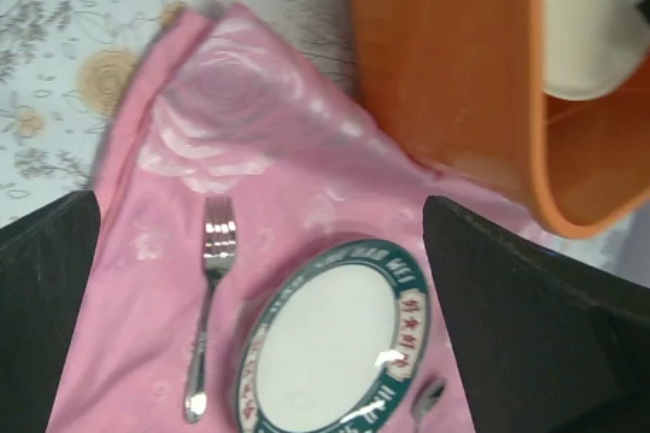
Q: Is the plate at pixel 334,351 left or right of the gripper, and by how much? Roughly is fine. Write numbers in words.
A: two inches to the right
Q: How far forward is the plate at pixel 334,351, measured from the fingertips along where the gripper points? Roughly is fine. Write numbers in words.
A: three inches
